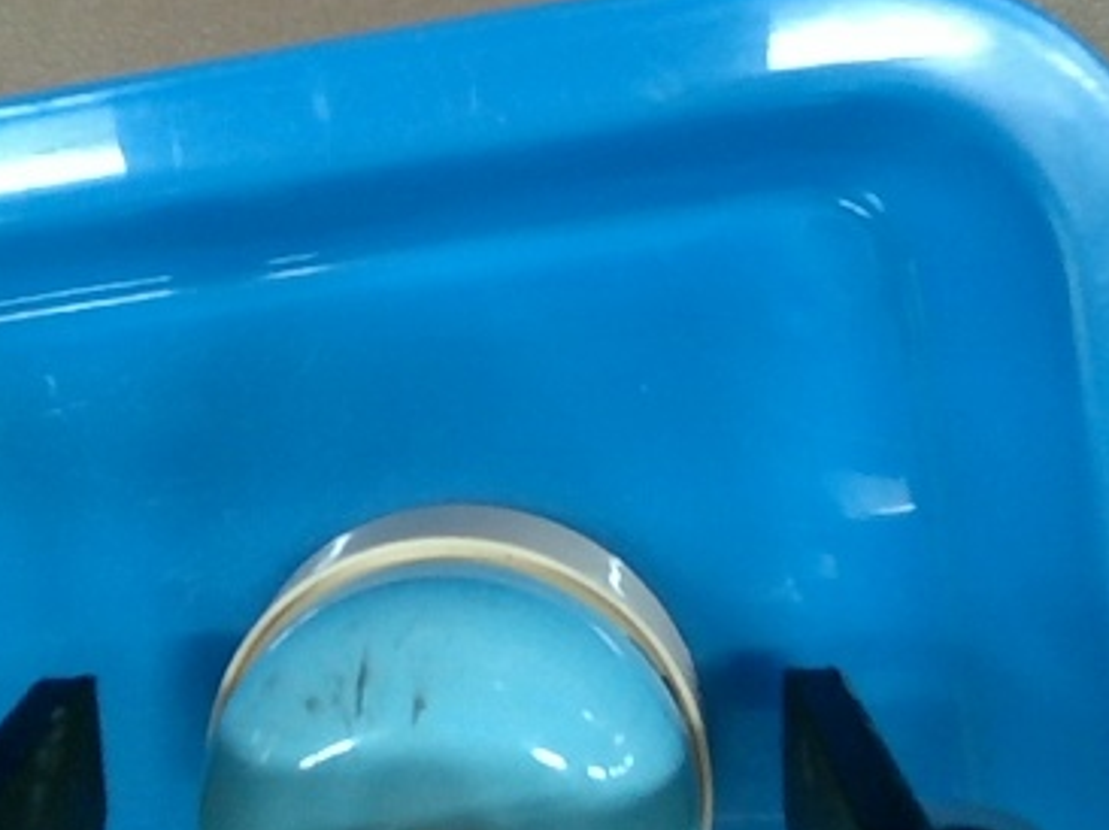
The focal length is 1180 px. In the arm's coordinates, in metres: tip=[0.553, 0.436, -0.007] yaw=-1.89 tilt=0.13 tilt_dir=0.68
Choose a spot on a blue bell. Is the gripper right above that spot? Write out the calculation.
Blue bell: pixel (462, 767)
Spot straight below the gripper: (441, 694)
Gap right in the image ≈ 0.010 m
Gap up in the image ≈ 0.009 m (as if seen from straight overhead; perspective puts the point's pixel below the landing spot)
Image right, in the arm's axes = (cos(yaw), sin(yaw)) = (cos(-1.89), sin(-1.89)) = (-0.314, -0.949)
Image up, in the arm's axes = (-sin(yaw), cos(yaw)) = (0.949, -0.314)
Move = gap right × image right + gap up × image up = 0.010 × (-0.314, -0.949) + 0.009 × (0.949, -0.314) = (0.005, -0.012) m
New position = tip + move = (0.553, 0.436) + (0.005, -0.012) = (0.558, 0.424) m
Length of the move = √(0.005² + (-0.012)²) = 0.013 m
Lined up (within 0.02 m)? 0.013 < 0.02, so yes
